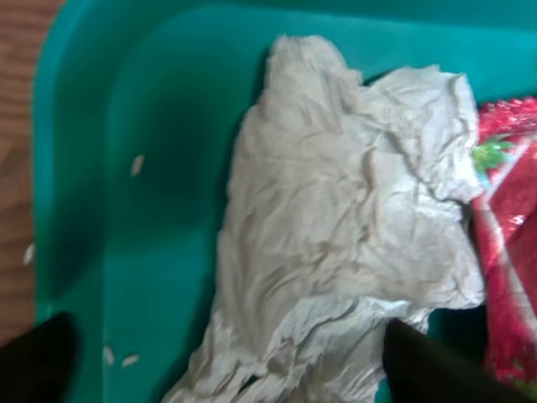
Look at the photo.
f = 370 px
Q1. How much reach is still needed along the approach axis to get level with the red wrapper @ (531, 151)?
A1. 19 mm.

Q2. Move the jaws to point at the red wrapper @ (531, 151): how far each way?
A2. Right by 79 mm, up by 43 mm.

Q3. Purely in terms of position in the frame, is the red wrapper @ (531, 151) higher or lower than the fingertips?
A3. Higher.

